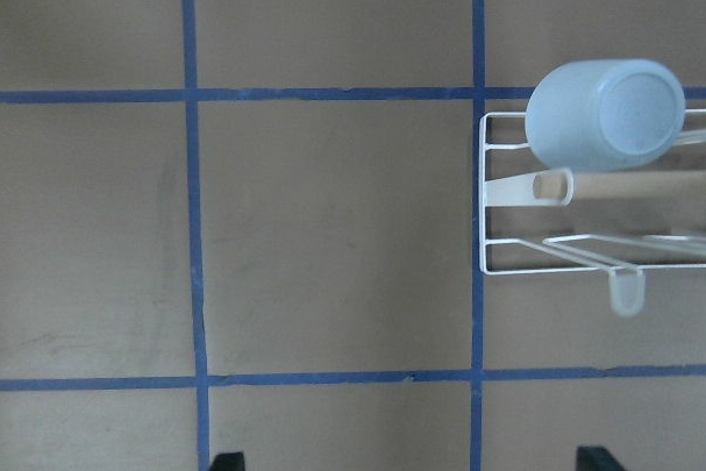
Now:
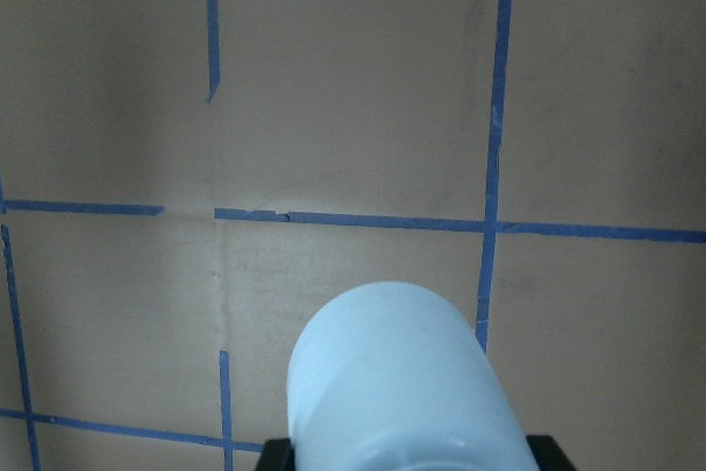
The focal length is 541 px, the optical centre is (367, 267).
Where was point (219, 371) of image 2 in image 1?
out of view
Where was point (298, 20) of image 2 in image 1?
out of view
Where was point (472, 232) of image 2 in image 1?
[185, 387]
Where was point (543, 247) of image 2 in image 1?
[255, 396]
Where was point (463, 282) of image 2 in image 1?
[181, 437]
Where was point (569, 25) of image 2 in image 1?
[252, 195]
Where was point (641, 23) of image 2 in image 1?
[313, 194]
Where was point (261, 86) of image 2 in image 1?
out of view
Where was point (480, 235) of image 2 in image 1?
[193, 390]
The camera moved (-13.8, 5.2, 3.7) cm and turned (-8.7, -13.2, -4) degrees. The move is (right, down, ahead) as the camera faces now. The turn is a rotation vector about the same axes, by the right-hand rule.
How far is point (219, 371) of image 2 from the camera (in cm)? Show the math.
In image 1: out of view, so can't triangulate
Estimated depth ≈ 54.0 cm
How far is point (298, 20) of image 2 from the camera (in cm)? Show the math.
In image 1: out of view, so can't triangulate
Estimated depth ≈ 44.7 cm
